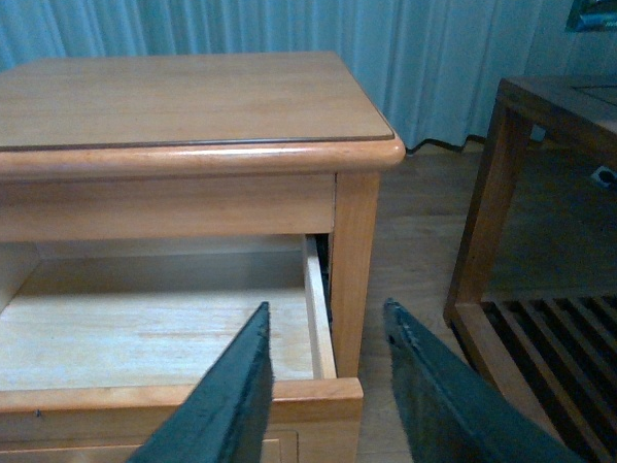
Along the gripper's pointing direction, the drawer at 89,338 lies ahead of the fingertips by 22.2 cm.
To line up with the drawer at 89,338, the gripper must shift left.
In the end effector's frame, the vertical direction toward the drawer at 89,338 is down.
